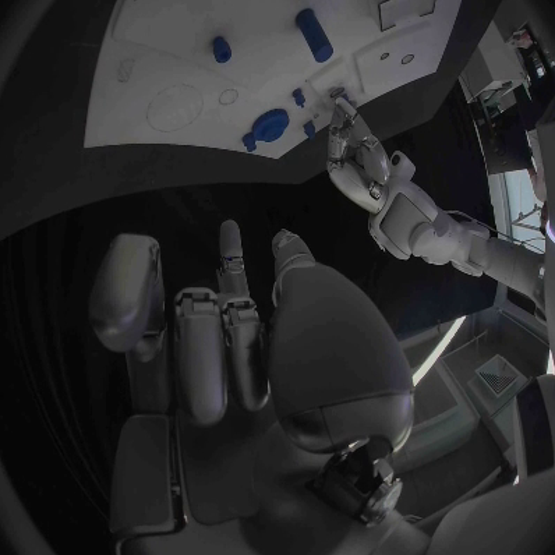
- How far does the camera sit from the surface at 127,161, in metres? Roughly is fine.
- Approximately 0.18 metres.
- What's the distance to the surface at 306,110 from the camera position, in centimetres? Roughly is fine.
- 27 centimetres from the camera.
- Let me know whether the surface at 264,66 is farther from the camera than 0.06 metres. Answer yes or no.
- yes
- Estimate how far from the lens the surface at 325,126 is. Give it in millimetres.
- Estimated at 345 millimetres.
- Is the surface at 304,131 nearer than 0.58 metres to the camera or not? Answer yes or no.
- yes
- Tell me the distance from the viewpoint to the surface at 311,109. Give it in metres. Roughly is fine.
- Roughly 0.27 metres.
